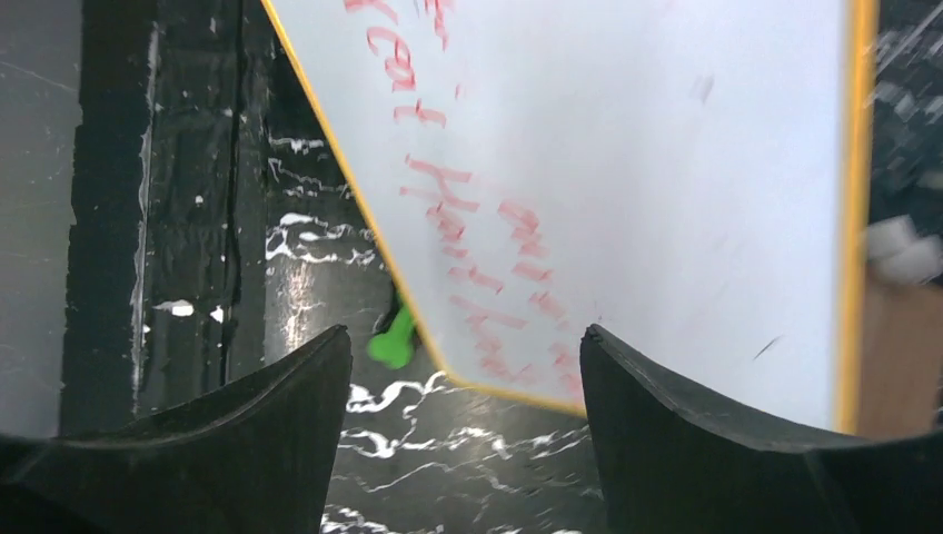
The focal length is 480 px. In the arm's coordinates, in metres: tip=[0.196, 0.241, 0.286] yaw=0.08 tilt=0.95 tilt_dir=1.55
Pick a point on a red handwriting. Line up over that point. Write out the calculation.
Red handwriting: pixel (397, 63)
Where the gripper would land: (417, 315)
Error right in the image ≈ -0.016 m
Error up in the image ≈ 0.136 m
Image right, in the arm's axes = (cos(yaw), sin(yaw)) = (cos(0.08), sin(0.08)) = (0.997, 0.080)
Image up, in the arm's axes = (-sin(yaw), cos(yaw)) = (-0.080, 0.997)
Move = error right × image right + error up × image up = -0.016 × (0.997, 0.080) + 0.136 × (-0.080, 0.997) = (-0.027, 0.134) m
New position = tip + move = (0.196, 0.241) + (-0.027, 0.134) = (0.169, 0.375) m
Distance to move = √((-0.027)² + 0.134²) = 0.137 m
Lined up before the move (within 0.02 m)? 0.137 ≥ 0.02, so no
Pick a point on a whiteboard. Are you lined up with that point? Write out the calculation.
Whiteboard: pixel (601, 149)
Where the gripper would land: (417, 315)
Error right in the image ≈ 0.078 m
Error up in the image ≈ 0.080 m
Image right, in the arm's axes = (cos(yaw), sin(yaw)) = (cos(0.08), sin(0.08)) = (0.997, 0.080)
Image up, in the arm's axes = (-sin(yaw), cos(yaw)) = (-0.080, 0.997)
Move = error right × image right + error up × image up = 0.078 × (0.997, 0.080) + 0.080 × (-0.080, 0.997) = (0.071, 0.086) m
New position = tip + move = (0.196, 0.241) + (0.071, 0.086) = (0.267, 0.327) m
Distance to move = √(0.071² + 0.086²) = 0.112 m
Lined up (within 0.02 m)? 0.112 ≥ 0.02, so no
